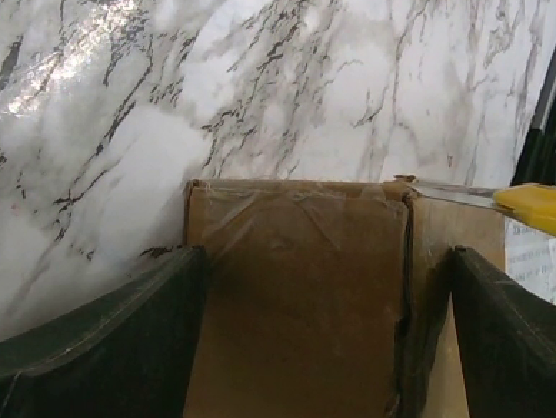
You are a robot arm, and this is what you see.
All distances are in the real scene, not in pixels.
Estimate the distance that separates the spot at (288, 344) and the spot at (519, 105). about 36.9 cm
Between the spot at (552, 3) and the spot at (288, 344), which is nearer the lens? the spot at (288, 344)
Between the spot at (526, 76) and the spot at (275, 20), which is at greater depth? the spot at (526, 76)
